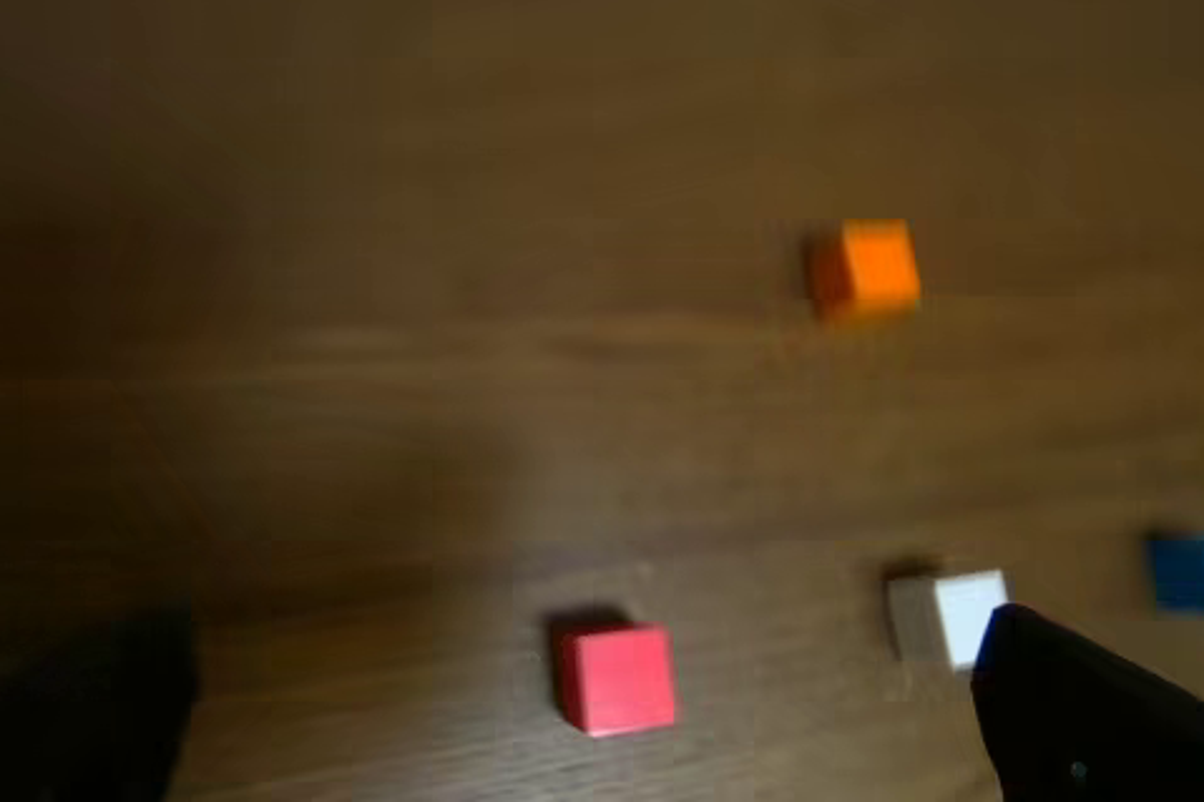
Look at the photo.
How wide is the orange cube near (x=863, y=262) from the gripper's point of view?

Around 1.5 inches, I'd say.

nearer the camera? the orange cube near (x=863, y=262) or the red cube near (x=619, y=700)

The red cube is nearer.

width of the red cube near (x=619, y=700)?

The red cube near (x=619, y=700): about 1.3 inches.

